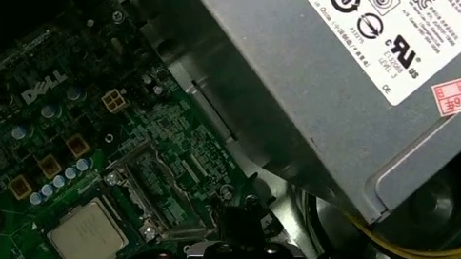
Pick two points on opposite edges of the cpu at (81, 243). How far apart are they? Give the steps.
Actual size ~ 3.3 cm
Opposite edges: (61, 257), (114, 221)
Apparent size = sqrt((114 - 61)**2 + (257 - 221)**2) = 64 px
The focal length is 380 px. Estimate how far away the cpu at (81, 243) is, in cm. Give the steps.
Distance from the camera = focal length * actual size / apparent size = 380 * 3.3 / 64 = 19.6 cm
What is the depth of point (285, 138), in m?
0.097
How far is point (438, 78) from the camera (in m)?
0.082
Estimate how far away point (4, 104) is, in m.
0.213
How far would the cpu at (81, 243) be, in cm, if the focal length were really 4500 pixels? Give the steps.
Distance from the camera = focal length * actual size / apparent size = 4500 * 3.3 / 64 = 232.0 cm
